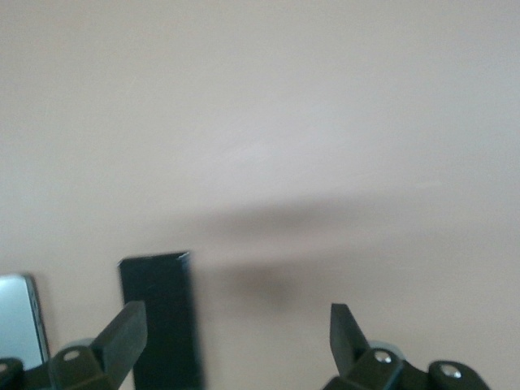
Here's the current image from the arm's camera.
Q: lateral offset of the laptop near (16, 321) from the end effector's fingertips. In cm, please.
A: It's 23.5 centimetres left.
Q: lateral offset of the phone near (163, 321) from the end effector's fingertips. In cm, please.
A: It's 8.6 centimetres left.
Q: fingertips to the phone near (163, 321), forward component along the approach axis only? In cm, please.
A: 14.2 centimetres.
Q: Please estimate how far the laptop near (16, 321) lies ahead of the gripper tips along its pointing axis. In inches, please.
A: Around 5.7 inches forward.
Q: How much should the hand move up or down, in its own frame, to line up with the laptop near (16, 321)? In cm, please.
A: Move 8.3 centimetres down.
